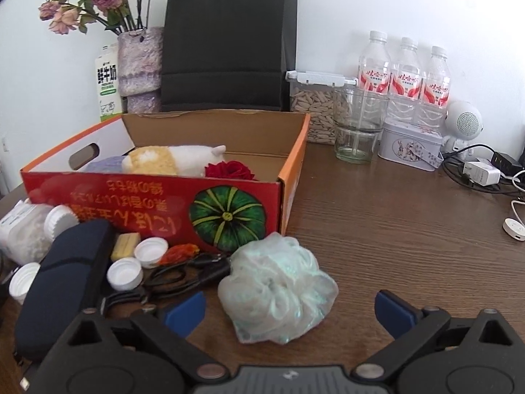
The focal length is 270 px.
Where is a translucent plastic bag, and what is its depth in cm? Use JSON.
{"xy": [277, 294], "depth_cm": 13.4}
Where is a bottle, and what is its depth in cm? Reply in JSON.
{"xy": [431, 112], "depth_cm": 43.9}
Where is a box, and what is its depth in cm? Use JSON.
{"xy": [150, 205], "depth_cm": 19.5}
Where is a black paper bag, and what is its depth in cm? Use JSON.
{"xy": [231, 30], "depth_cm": 37.4}
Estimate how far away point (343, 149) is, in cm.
40.6
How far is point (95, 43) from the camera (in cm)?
49.1
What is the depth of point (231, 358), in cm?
14.6
